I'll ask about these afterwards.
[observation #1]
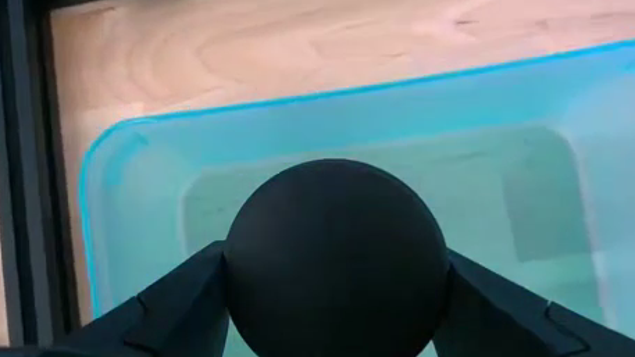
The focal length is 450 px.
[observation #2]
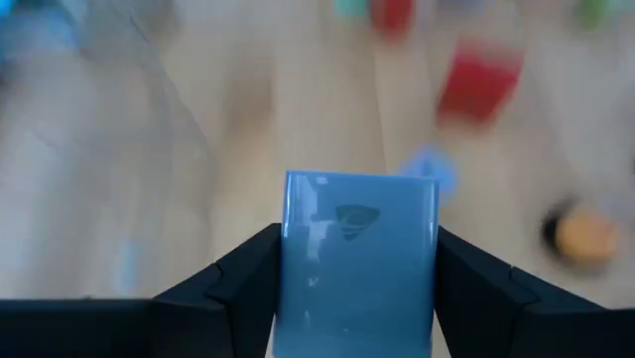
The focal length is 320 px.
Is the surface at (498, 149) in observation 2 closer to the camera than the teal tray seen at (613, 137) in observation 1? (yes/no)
no

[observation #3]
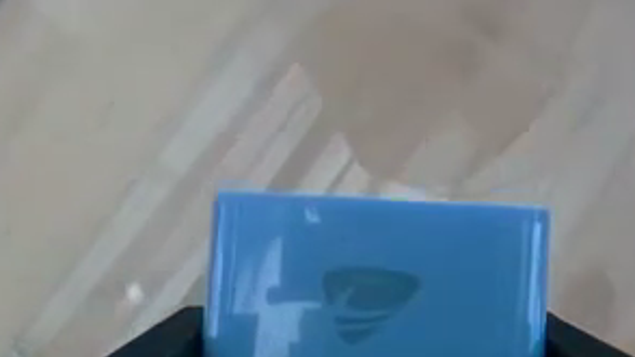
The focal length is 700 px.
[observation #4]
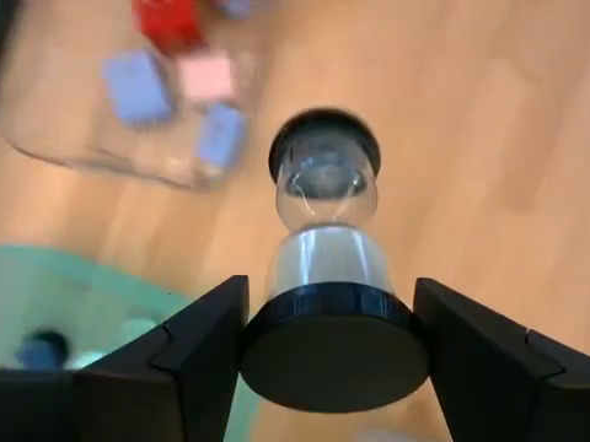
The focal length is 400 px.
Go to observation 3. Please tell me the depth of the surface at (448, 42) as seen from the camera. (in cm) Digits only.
20.6

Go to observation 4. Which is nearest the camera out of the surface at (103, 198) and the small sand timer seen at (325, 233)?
small sand timer seen at (325, 233)

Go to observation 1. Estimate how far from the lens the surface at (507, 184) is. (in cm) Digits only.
19.3

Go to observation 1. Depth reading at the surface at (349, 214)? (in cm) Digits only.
9.0

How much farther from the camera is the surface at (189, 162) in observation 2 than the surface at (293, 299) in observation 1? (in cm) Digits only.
19.9

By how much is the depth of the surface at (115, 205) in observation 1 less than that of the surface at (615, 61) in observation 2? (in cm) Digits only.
9.4

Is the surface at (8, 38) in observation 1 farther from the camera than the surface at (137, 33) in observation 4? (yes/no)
no

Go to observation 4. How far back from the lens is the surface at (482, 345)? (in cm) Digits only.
7.2

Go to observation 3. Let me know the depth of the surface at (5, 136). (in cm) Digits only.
19.2

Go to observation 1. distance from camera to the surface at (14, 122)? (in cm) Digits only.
18.3

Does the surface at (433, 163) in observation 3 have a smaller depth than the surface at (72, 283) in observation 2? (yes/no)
yes

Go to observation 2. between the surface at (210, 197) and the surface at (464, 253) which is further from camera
surface at (210, 197)

